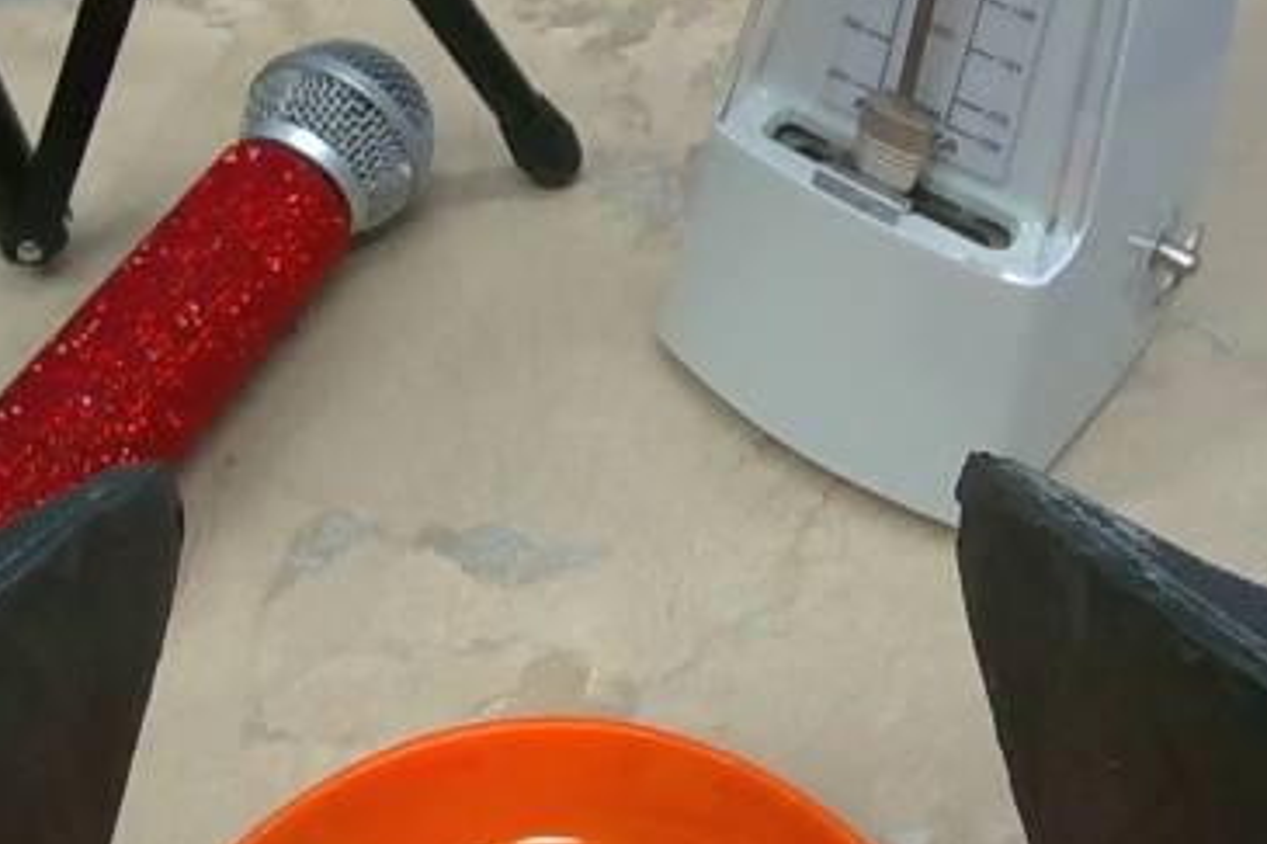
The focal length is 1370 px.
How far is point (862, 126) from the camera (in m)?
0.271
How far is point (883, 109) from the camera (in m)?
0.265
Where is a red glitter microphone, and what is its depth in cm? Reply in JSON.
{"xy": [123, 390], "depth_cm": 29.4}
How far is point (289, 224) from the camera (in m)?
0.328
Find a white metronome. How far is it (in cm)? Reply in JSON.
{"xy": [942, 237], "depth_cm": 26.2}
